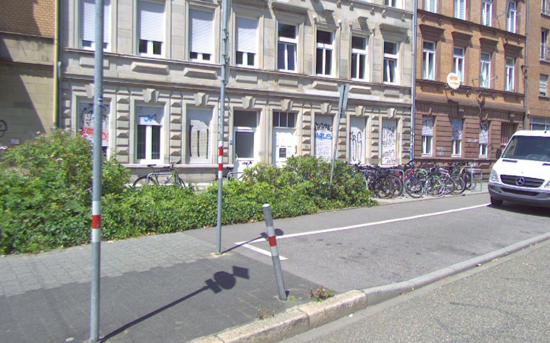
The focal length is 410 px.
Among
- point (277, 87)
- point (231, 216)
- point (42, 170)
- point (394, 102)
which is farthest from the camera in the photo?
point (394, 102)

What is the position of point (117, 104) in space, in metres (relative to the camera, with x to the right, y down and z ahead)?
(-5.47, -2.24, 14.00)

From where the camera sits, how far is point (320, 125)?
698 inches

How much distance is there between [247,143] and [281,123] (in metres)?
1.67

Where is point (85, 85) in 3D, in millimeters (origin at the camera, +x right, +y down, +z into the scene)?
(-6355, -2782, 13522)

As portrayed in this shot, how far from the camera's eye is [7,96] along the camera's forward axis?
12543mm

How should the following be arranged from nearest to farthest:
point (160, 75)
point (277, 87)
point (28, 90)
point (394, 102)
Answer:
point (28, 90) → point (160, 75) → point (277, 87) → point (394, 102)

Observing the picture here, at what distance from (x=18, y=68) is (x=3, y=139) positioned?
86.4 inches

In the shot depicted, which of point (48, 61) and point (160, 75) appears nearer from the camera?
point (48, 61)

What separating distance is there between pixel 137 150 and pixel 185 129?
1.95 metres

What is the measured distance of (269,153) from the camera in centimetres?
1654

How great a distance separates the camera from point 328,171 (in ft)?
35.2

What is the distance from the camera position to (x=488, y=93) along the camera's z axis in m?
22.1

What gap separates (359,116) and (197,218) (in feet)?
41.7

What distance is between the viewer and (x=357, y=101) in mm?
18232

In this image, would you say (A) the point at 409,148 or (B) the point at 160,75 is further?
(A) the point at 409,148

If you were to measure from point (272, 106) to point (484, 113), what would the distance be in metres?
12.8

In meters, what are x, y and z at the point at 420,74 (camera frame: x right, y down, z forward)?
(7.14, -4.60, 19.78)

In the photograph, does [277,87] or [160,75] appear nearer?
[160,75]

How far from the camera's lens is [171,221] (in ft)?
23.2

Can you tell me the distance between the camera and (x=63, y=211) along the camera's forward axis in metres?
6.61

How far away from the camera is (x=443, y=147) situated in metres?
20.7

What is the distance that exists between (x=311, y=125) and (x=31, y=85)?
409 inches
